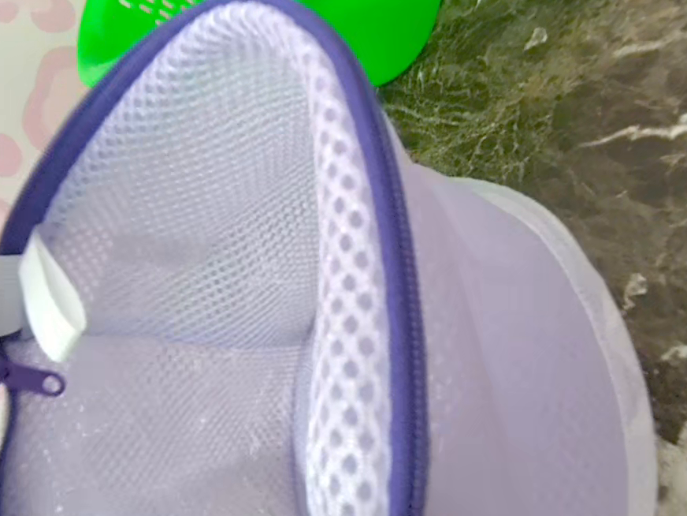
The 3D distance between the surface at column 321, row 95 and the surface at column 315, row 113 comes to 0.3 cm.
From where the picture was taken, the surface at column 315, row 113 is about 9.2 cm away.
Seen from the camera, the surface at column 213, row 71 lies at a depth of 11.8 cm.
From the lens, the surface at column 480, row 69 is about 24.8 cm away.
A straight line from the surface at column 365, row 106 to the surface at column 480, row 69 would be 17.8 cm long.
